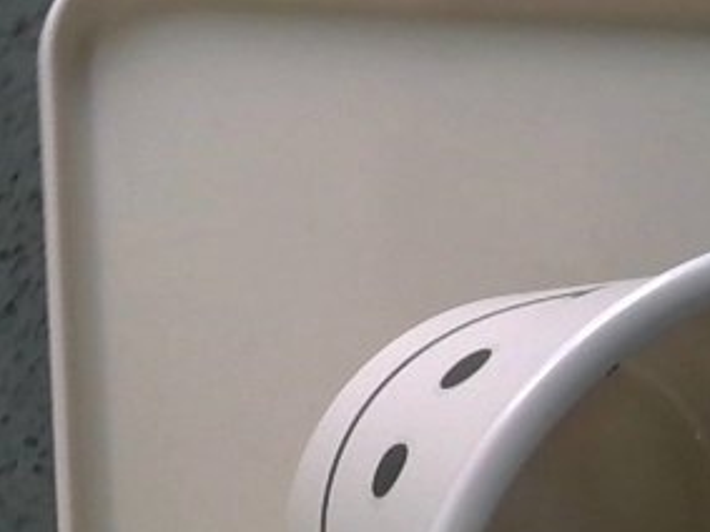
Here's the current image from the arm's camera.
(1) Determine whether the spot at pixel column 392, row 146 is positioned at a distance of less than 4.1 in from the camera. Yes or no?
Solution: No
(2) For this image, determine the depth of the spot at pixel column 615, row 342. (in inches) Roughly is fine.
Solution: 3 in
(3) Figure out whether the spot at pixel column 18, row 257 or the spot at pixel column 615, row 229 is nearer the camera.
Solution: The spot at pixel column 18, row 257
